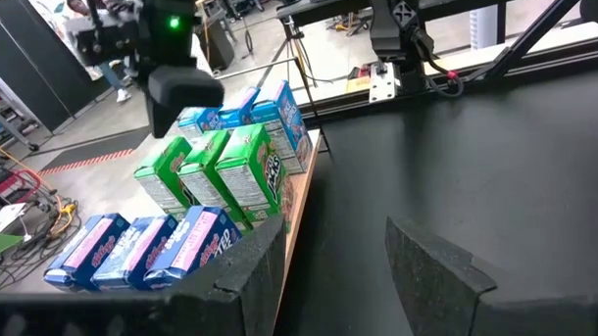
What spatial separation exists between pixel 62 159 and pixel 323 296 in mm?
4620

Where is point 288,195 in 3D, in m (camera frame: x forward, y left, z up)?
(0.420, 0.013, -0.036)

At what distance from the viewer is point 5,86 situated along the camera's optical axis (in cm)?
451.1

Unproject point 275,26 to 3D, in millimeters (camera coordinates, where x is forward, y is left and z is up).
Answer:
(4932, 353, 2179)

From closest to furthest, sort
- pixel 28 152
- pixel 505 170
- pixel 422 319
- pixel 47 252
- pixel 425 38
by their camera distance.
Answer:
pixel 422 319 → pixel 505 170 → pixel 425 38 → pixel 47 252 → pixel 28 152

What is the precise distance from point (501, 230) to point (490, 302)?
1.151 ft

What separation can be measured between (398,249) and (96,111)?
6192 mm

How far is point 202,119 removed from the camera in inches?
18.83

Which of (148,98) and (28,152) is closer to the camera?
(148,98)

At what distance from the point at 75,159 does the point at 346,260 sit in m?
4.30

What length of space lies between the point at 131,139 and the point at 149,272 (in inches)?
151.26

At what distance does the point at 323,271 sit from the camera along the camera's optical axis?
38.6 cm

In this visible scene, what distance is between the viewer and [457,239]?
0.35 m

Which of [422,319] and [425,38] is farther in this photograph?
[425,38]

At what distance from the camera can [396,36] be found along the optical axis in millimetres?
524

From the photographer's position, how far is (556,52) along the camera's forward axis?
54.3cm

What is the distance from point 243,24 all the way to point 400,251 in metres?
5.40

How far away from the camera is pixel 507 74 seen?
547 mm

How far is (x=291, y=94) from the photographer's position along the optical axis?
0.47m

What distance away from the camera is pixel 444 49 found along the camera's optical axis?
272.0 cm

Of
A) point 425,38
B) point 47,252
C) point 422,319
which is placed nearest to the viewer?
point 422,319

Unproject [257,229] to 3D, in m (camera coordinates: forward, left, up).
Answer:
(0.091, 0.012, -0.018)
